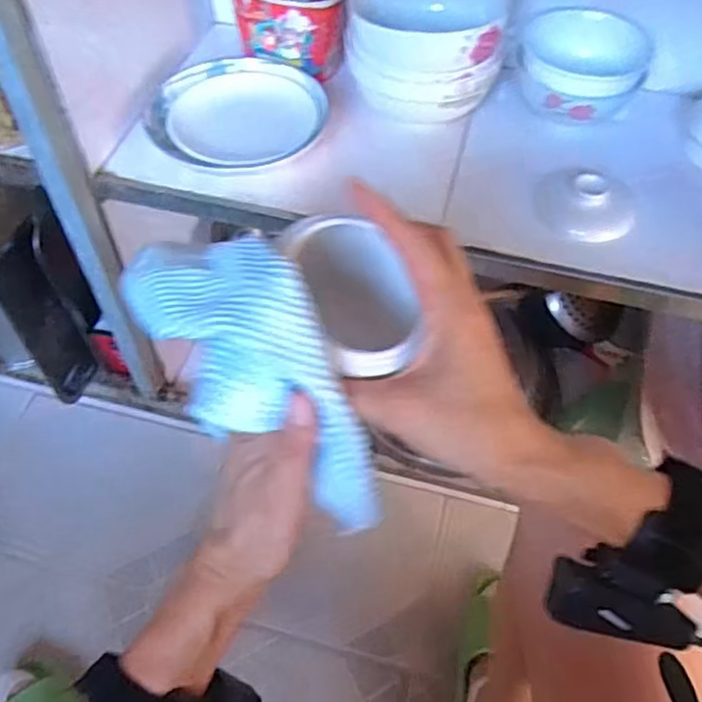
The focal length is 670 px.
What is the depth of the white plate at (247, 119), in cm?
70.0
